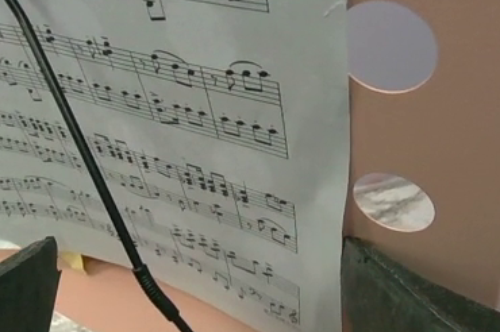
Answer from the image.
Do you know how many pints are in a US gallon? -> 8 pints
What side-to-side motion aligns the claw with the pink stand at column 457, row 56, in meters? Roughly is fine. -> 0.05 to the right
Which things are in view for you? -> Sheet music, a pinkish stand with round holes, a black cable, dark gripper fingers
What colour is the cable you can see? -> Black
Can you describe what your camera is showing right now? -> A sheet of printed music rests against a pinkish stand with round holes, with a black cable crossing in front and dark gripper fingers at the bottom edges.
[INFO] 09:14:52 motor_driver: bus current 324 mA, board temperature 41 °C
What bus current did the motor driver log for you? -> The logged bus current was 324 mA.
